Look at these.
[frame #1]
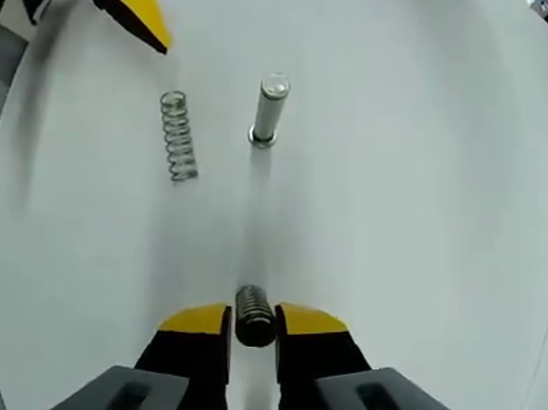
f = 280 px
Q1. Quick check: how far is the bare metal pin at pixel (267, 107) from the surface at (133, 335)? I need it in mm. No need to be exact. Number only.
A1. 141

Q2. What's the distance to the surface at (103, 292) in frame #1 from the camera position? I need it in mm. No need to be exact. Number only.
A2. 133

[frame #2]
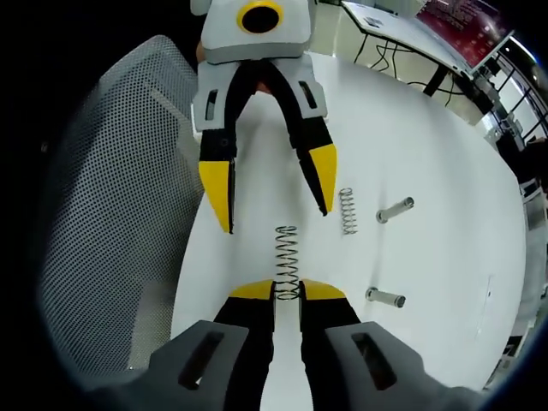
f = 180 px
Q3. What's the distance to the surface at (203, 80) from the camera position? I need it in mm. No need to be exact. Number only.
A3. 101

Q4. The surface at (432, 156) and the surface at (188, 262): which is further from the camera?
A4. surface at (432, 156)

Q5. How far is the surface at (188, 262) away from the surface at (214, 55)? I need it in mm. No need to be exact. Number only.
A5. 201

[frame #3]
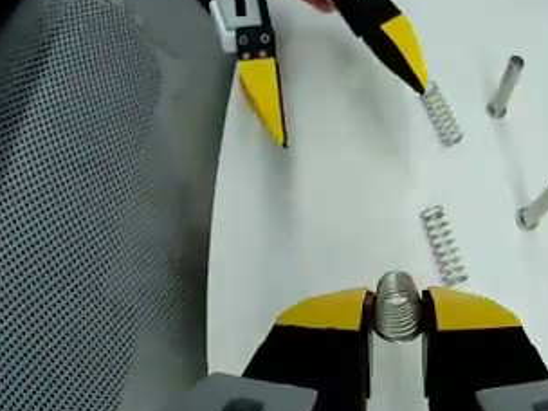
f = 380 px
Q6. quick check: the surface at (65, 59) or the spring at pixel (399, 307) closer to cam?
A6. spring at pixel (399, 307)

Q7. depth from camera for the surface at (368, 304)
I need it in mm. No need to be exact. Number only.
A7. 114

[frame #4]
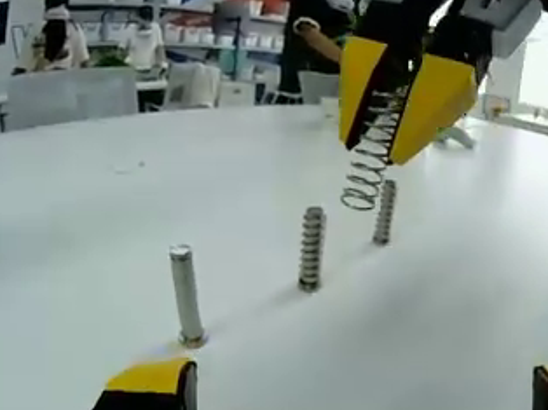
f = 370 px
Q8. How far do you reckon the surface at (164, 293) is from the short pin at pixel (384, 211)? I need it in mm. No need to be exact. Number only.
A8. 189

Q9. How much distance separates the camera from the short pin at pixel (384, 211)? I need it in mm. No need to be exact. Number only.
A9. 304

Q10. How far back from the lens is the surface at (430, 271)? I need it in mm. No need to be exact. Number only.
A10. 275

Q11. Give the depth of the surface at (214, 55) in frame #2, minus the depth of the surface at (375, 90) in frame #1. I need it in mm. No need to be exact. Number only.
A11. -84

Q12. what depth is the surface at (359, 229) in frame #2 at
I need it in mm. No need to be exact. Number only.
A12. 191

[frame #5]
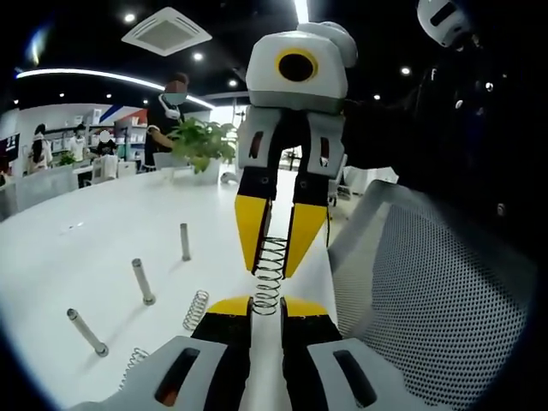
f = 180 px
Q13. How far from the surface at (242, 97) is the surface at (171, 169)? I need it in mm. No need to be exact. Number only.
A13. 4894

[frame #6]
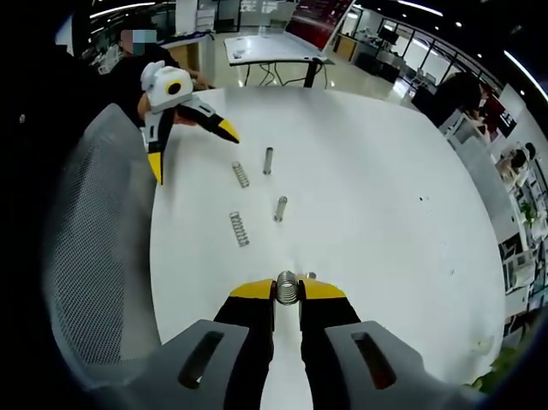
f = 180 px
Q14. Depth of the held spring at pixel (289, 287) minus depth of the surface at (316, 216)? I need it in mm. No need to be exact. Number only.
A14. -185

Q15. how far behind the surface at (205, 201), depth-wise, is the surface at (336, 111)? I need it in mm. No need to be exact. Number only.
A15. 203

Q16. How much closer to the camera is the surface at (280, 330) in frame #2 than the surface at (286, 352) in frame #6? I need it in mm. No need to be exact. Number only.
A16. 29

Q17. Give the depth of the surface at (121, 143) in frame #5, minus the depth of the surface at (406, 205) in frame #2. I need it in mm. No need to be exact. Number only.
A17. 2824

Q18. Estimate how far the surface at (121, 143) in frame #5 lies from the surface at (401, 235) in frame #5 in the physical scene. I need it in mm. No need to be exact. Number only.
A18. 4903

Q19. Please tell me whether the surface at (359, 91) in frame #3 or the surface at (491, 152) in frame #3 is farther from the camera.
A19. surface at (359, 91) in frame #3

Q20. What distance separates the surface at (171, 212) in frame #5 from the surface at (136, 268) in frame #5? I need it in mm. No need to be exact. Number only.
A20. 326

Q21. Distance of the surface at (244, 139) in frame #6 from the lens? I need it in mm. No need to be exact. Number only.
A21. 369

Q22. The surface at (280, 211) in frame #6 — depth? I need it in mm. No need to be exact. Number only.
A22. 257

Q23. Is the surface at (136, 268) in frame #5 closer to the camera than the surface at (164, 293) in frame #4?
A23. Yes.

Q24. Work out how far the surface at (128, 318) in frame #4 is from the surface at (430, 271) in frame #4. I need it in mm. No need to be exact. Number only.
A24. 228

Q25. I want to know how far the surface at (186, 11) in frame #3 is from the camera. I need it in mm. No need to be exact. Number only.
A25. 293

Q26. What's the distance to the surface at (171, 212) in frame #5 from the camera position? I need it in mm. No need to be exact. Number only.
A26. 430

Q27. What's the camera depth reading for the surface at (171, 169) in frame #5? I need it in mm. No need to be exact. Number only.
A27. 751

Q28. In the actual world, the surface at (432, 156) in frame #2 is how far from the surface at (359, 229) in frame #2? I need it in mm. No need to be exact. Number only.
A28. 214

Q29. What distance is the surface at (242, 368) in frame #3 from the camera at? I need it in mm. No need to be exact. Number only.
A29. 229

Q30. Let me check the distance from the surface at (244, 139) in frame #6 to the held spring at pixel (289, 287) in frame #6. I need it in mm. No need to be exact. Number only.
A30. 332

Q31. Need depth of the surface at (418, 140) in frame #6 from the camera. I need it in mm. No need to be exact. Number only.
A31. 513

